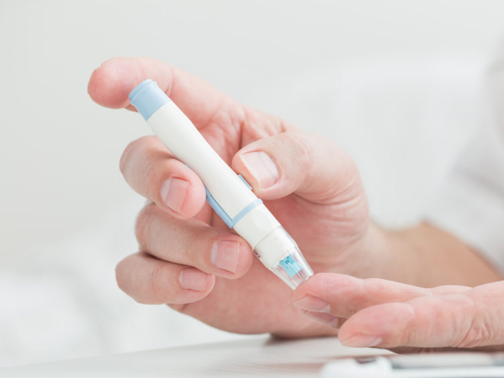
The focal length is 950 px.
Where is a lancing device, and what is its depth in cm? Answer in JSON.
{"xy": [223, 185], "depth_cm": 40.1}
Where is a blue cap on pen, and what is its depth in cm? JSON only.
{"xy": [147, 98], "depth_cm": 40.0}
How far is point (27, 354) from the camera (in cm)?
58.6
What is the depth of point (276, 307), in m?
0.486
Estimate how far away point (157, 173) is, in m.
0.412
